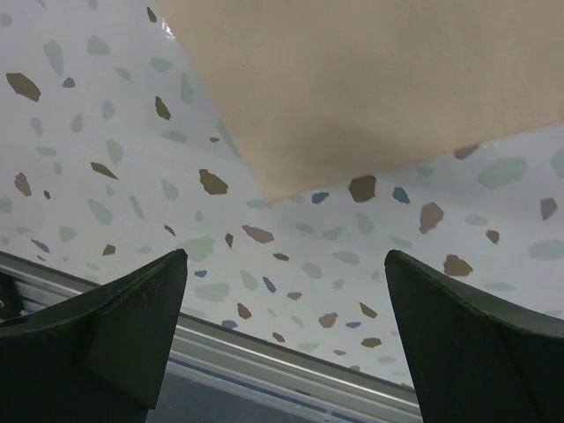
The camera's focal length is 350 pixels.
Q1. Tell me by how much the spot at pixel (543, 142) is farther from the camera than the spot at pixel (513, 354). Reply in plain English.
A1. It's 87 mm deeper.

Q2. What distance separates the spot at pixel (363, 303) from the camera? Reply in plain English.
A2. The depth is 239 mm.

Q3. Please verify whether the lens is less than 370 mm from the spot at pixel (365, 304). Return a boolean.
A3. True

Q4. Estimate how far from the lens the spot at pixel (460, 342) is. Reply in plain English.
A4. Close to 85 mm.

